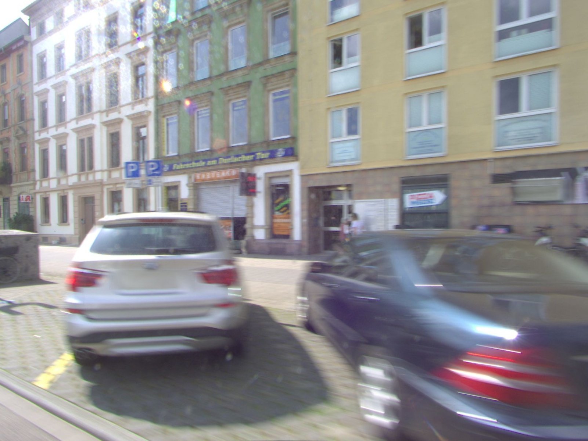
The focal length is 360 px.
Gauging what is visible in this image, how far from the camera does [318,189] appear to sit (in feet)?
52.5

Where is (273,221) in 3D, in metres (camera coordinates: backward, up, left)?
(-16.41, -0.05, 0.92)

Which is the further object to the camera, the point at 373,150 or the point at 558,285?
the point at 373,150

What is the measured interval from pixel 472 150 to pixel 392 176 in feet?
8.85

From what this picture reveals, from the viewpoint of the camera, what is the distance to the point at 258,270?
11.4 meters

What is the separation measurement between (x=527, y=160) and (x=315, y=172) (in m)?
7.15

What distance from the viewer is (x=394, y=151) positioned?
13188 millimetres

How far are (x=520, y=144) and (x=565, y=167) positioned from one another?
1340 mm

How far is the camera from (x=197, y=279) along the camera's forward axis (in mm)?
3454

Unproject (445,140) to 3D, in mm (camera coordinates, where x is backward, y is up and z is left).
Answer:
(-12442, 2579, -5117)

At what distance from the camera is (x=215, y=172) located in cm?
1758

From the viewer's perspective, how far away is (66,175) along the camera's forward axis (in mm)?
24869

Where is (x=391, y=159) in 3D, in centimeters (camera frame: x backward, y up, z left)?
(-1323, 211, -354)

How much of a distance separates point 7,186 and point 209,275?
113 ft

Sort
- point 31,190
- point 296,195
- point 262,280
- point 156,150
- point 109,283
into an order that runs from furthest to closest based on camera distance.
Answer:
point 31,190 → point 156,150 → point 296,195 → point 262,280 → point 109,283

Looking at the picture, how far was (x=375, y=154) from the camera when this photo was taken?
44.4ft

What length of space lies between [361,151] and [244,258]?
616 cm

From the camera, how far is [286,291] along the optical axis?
8.33 meters

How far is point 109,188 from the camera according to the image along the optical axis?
884 inches

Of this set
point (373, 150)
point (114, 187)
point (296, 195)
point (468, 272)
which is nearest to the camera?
point (468, 272)

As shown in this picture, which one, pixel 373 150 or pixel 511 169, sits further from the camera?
pixel 373 150

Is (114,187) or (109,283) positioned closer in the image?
(109,283)

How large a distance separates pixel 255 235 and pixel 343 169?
16.8 feet
